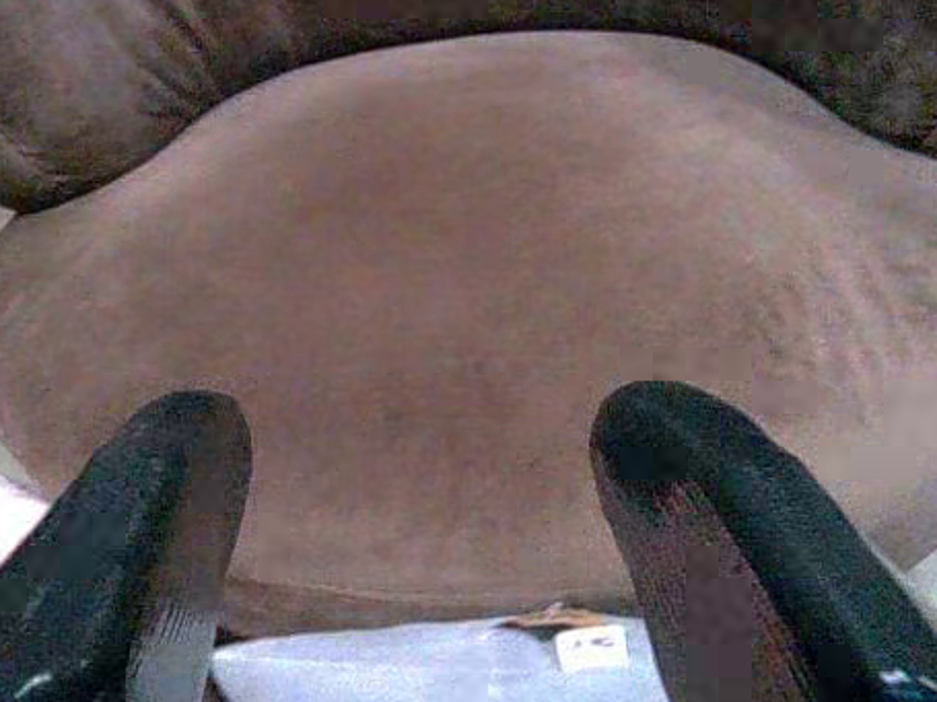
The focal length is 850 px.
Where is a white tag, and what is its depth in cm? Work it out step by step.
Location: (592, 647)
Opposite edges: (559, 652), (627, 645)
Apparent span = sqrt((627 - 559)^2 + (652 - 645)^2) = 68 px
Physical span ≈ 3.1 cm
Depth = focal length * physical span / apparent span = 850 * 3.1 / 68 = 38.8 cm
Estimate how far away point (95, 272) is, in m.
0.608
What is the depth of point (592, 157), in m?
0.573
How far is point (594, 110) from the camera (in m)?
0.619
